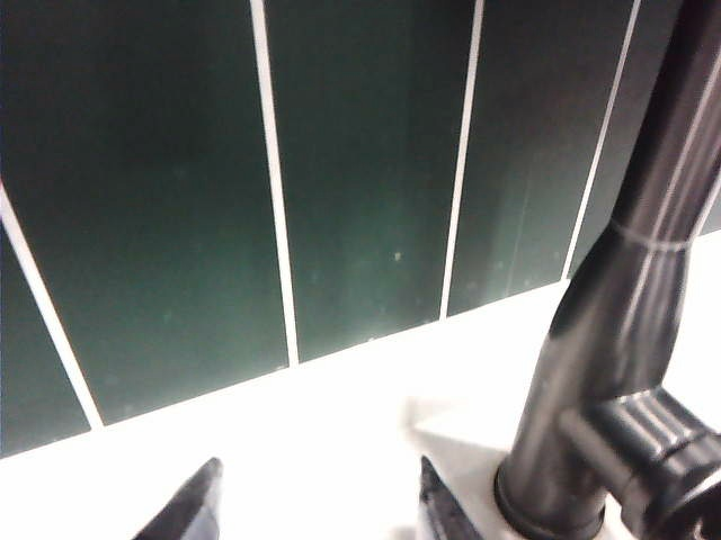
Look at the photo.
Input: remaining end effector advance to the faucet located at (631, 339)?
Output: 7.0 centimeters.
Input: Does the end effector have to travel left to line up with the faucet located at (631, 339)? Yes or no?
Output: No.
